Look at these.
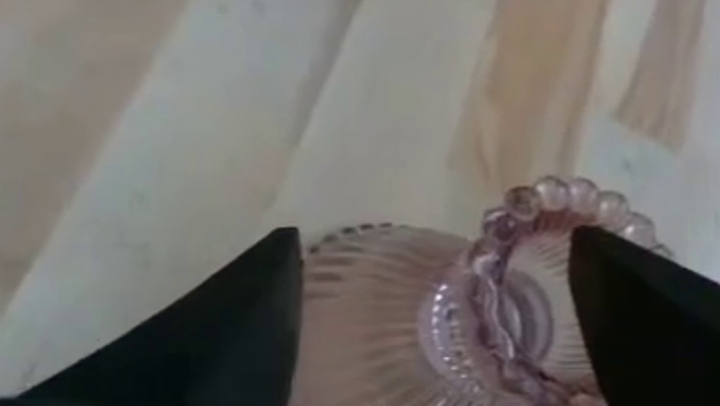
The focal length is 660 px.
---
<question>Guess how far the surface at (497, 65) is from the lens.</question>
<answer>The camera is separated from the surface at (497, 65) by 221 mm.</answer>
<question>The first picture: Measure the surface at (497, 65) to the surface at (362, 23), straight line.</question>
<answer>The 3D distance between the surface at (497, 65) and the surface at (362, 23) comes to 49 mm.</answer>
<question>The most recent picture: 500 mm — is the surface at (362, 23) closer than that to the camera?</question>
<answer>yes</answer>
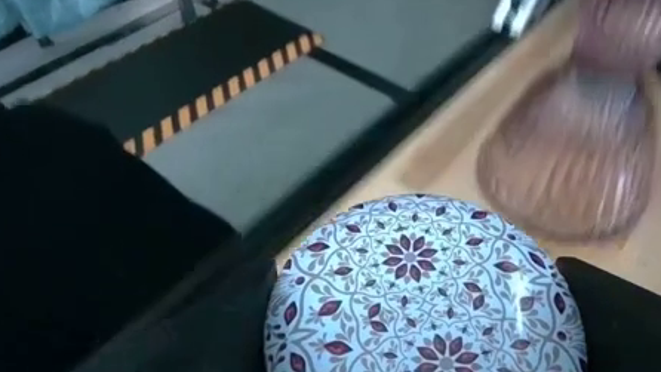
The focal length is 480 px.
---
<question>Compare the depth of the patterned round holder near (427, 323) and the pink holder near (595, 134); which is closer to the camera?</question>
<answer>Of the patterned round holder near (427, 323) and the pink holder near (595, 134), the shallower in depth is the patterned round holder.</answer>
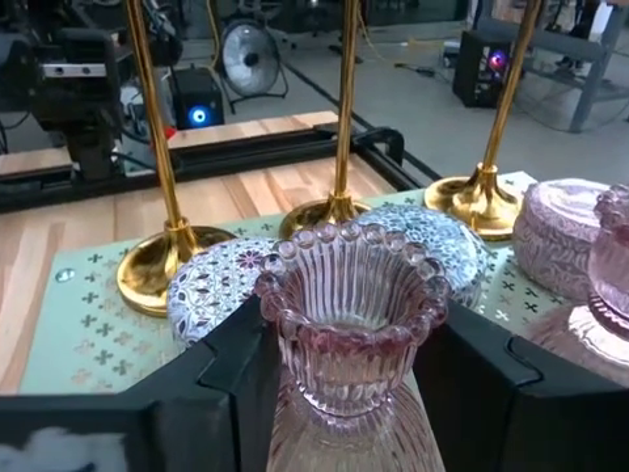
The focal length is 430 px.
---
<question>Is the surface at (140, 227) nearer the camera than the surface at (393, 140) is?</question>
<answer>yes</answer>
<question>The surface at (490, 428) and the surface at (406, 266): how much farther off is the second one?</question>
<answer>Along the optical axis, the surface at (406, 266) is offset behind the surface at (490, 428) by 33 mm.</answer>
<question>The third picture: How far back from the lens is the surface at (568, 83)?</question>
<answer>The surface at (568, 83) is at a depth of 2963 mm.</answer>
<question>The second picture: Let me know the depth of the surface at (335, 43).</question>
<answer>The distance between the lens and the surface at (335, 43) is 1779 mm.</answer>
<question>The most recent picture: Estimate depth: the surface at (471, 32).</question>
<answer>In camera coordinates, the surface at (471, 32) has a depth of 3125 mm.</answer>
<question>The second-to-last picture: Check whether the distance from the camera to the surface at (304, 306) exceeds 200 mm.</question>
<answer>no</answer>
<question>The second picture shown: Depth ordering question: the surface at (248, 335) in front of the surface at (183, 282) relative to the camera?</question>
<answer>yes</answer>
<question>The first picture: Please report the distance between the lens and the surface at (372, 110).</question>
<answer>The z-distance from the camera to the surface at (372, 110) is 202 mm.</answer>
